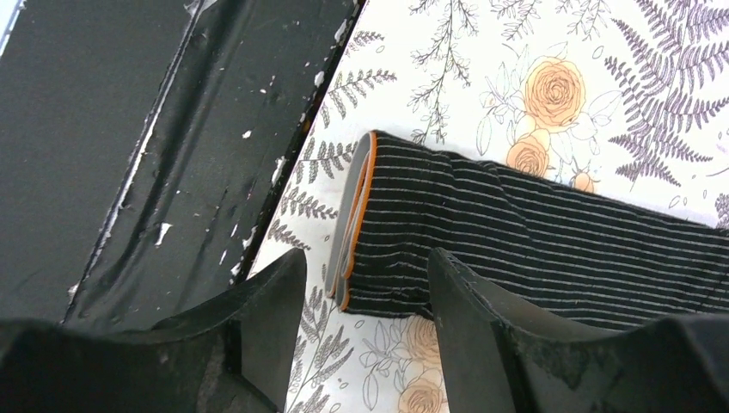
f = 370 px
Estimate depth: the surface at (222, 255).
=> 17.7 cm
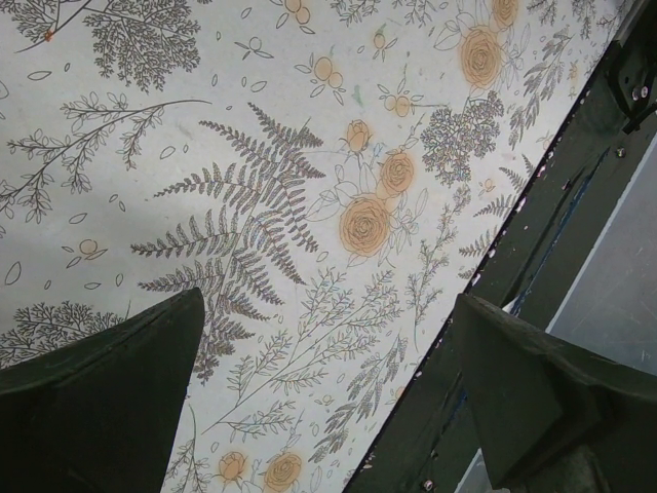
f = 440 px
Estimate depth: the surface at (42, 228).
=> 20.1 cm
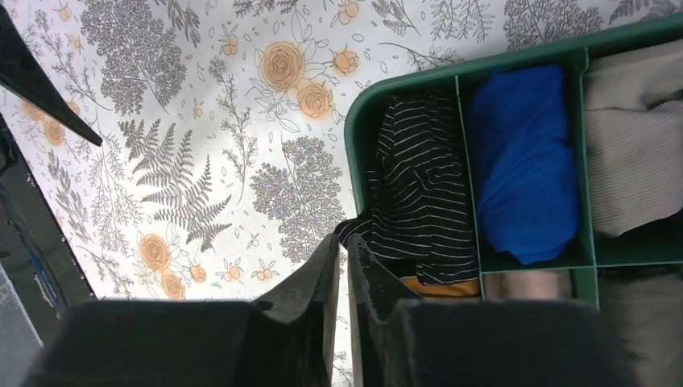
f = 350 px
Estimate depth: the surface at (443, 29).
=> 25.1 cm
